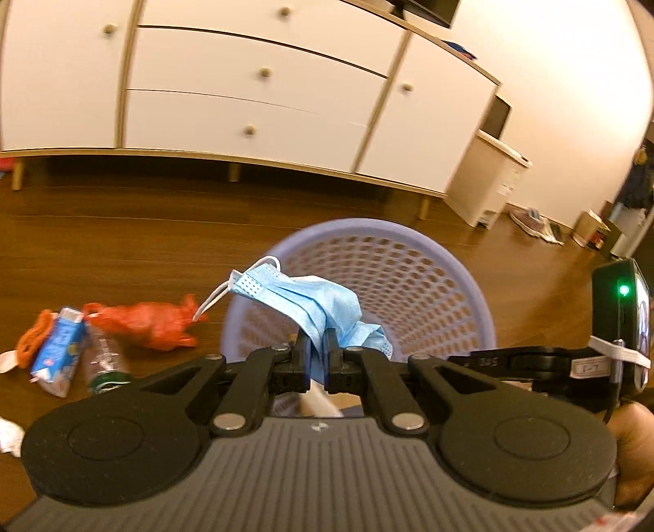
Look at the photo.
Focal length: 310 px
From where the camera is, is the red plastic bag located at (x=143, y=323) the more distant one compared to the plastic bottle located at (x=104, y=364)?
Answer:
yes
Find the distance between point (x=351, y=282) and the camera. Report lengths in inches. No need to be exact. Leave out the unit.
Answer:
13
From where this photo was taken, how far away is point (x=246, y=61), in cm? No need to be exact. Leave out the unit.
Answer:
54
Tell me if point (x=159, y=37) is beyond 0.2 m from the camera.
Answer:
yes
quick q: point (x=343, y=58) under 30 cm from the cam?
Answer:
no
